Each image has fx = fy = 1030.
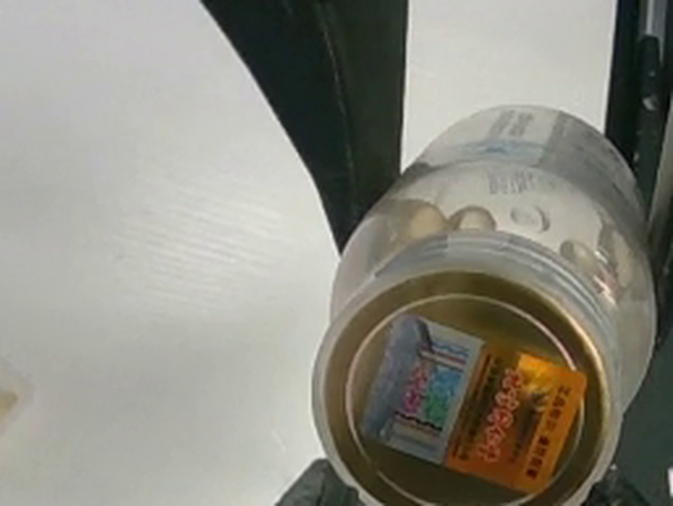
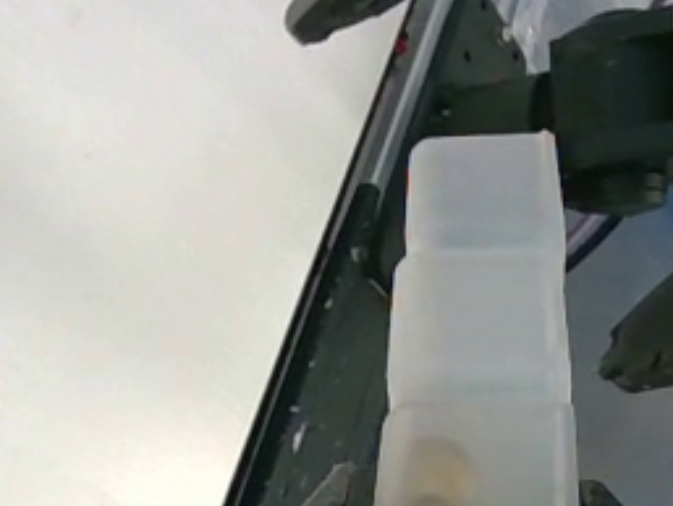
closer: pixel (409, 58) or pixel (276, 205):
Pixel (276, 205)
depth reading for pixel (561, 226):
14.5 cm
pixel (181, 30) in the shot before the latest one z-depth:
45.4 cm
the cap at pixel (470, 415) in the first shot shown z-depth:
12.9 cm
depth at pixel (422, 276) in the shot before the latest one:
12.8 cm
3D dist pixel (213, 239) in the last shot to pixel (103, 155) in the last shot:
5.7 cm
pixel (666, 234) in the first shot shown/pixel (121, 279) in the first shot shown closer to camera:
Pixel (666, 234) in the first shot shown
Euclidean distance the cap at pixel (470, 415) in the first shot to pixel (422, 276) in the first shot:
1.9 cm
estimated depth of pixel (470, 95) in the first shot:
47.7 cm
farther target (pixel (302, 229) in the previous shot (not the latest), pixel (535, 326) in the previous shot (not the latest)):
Pixel (302, 229) in the previous shot (not the latest)
